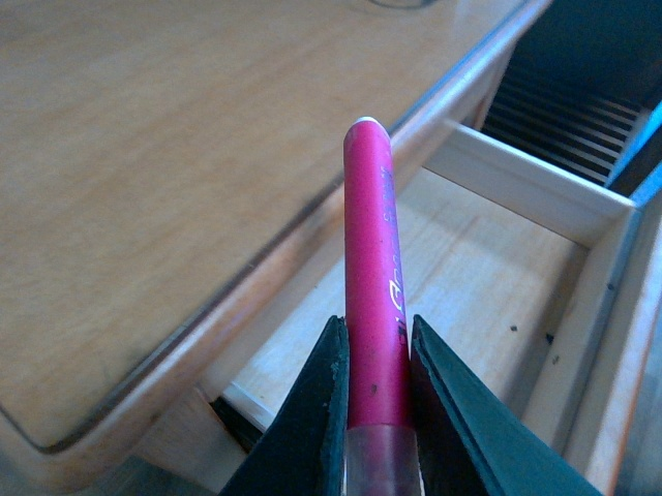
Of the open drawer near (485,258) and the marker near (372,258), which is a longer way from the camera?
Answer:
the open drawer
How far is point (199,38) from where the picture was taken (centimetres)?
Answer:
approx. 26.1 centimetres
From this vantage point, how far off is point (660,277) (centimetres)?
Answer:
approx. 29.3 centimetres
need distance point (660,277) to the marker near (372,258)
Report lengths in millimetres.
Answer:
approx. 292 millimetres
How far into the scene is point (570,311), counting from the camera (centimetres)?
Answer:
approx. 37.1 centimetres
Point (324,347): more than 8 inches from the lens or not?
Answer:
no
